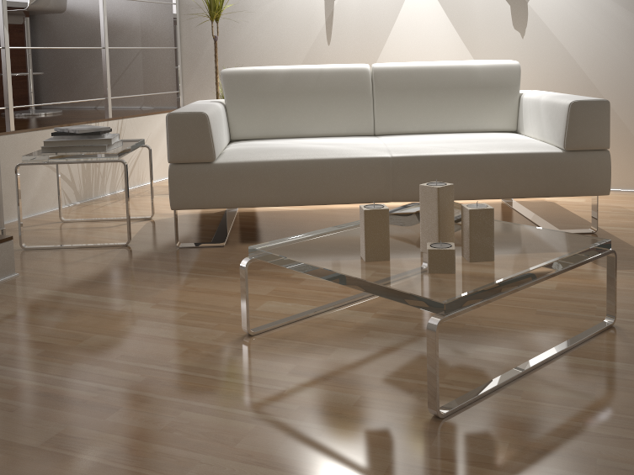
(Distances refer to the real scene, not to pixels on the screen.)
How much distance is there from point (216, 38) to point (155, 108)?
1.11m

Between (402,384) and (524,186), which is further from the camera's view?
(524,186)

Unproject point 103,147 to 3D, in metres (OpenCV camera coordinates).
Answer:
(-0.91, -0.38, 3.13)

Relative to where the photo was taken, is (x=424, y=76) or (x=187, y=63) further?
(x=187, y=63)

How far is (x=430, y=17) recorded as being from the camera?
13.8 feet

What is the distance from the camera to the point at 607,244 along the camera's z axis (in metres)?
2.05

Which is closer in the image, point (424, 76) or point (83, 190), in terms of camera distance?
point (424, 76)

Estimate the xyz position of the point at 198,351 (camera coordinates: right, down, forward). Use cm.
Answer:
(-32, 30, 205)

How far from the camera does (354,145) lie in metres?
3.11

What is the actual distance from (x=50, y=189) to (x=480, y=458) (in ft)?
10.1

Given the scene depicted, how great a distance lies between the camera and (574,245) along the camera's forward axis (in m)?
2.01

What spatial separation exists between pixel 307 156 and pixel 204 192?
43cm

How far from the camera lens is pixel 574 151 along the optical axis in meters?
2.94

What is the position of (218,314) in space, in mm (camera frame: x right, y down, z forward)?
(-301, 231, 2319)

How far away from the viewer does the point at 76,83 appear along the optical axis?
5345mm

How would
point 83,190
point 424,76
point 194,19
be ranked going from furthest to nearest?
point 194,19, point 83,190, point 424,76

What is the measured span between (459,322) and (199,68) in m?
3.28

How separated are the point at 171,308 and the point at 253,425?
0.83 m

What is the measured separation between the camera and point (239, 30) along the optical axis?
4720 millimetres

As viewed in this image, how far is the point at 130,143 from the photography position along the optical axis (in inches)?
135

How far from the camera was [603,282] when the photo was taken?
2.51m

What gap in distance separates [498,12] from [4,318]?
9.96 ft

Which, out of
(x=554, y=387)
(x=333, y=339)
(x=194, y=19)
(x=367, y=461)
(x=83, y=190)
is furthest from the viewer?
(x=194, y=19)
